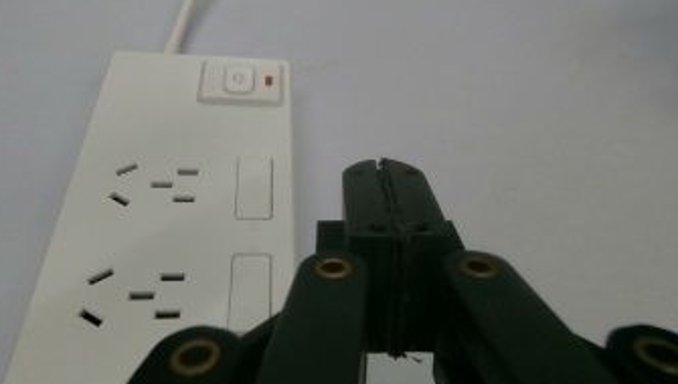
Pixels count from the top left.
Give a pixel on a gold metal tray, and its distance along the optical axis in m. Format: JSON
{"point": null, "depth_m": null}

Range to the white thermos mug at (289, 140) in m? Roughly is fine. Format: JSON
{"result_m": null}

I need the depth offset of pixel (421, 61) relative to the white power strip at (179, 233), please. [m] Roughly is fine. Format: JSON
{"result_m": 0.11}

